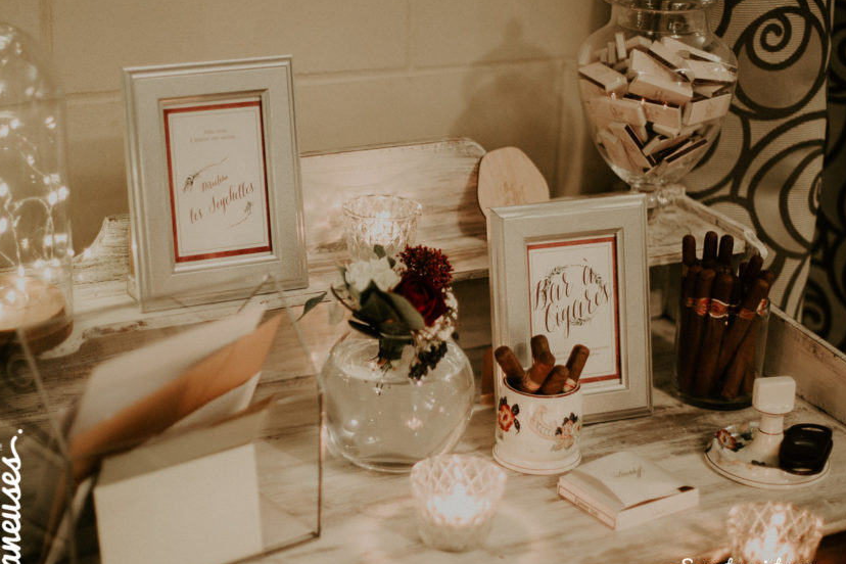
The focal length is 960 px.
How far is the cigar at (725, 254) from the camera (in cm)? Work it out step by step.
Edge pixels: (726, 234), (725, 270)
True size: about 5.1 cm
Size in the image = sqrt((726 - 725)^2 + (270 - 234)^2) = 36 px
Distance = focal length * true size / size in the image = 960 * 5.1 / 36 = 136.0 cm
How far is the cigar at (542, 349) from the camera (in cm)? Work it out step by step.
Edge pixels: (543, 335), (549, 367)
True size: about 4.1 cm
Size in the image = sqrt((549 - 543)^2 + (367 - 335)^2) = 33 px
Distance = focal length * true size / size in the image = 960 * 4.1 / 33 = 119.3 cm
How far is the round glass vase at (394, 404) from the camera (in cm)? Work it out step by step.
Edge pixels: (323, 402), (475, 402)
True size: about 18.6 cm
Size in the image = 475 - 323 = 152 px
Distance = focal length * true size / size in the image = 960 * 18.6 / 152 = 117.5 cm
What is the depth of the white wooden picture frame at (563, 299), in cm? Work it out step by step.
Edge pixels: (586, 197), (586, 423)
True size: about 30.2 cm
Size in the image = 423 - 197 = 226 px
Distance = focal length * true size / size in the image = 960 * 30.2 / 226 = 128.3 cm
